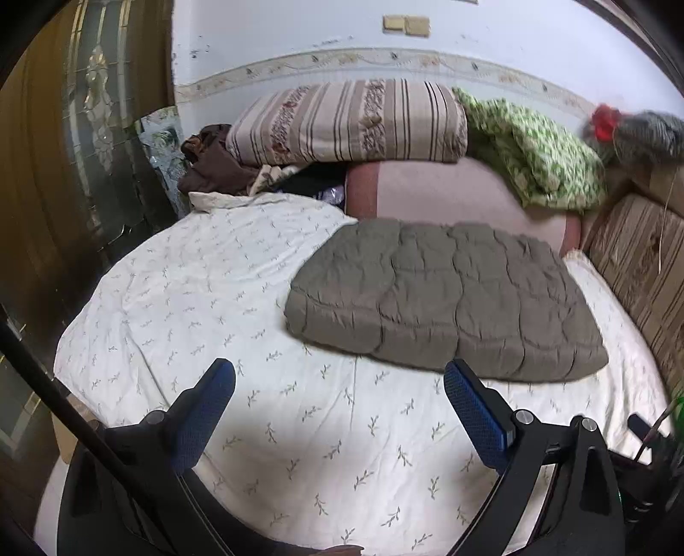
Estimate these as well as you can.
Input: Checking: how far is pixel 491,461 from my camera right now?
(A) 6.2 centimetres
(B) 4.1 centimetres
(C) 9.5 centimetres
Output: A
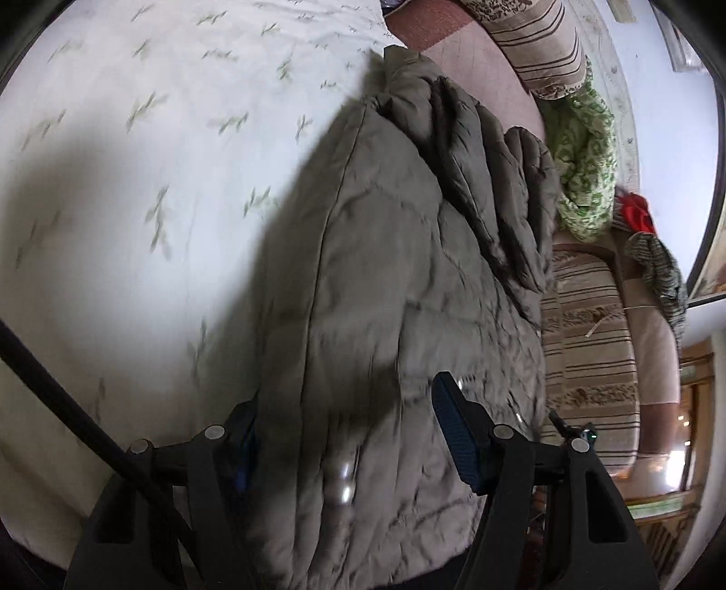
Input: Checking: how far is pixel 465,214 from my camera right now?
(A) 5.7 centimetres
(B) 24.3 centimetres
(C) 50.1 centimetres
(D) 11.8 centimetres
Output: B
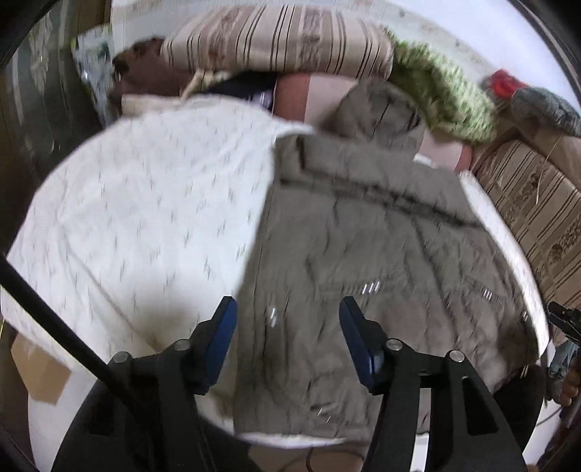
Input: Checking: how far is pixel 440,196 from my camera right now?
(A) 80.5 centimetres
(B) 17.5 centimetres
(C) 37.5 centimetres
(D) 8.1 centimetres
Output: C
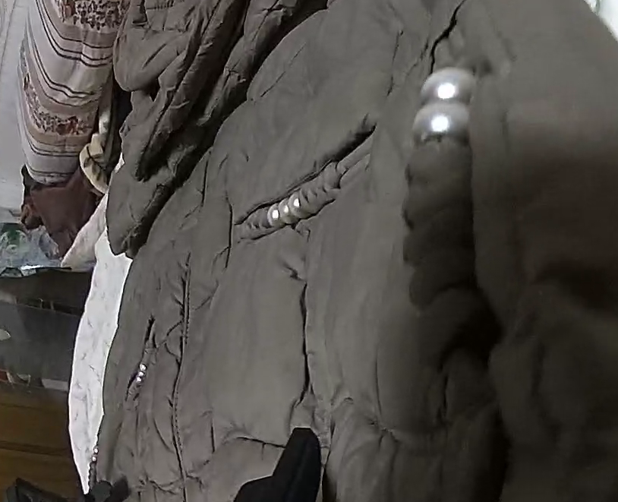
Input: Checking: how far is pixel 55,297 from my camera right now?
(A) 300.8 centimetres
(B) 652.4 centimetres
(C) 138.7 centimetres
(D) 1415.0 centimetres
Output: C
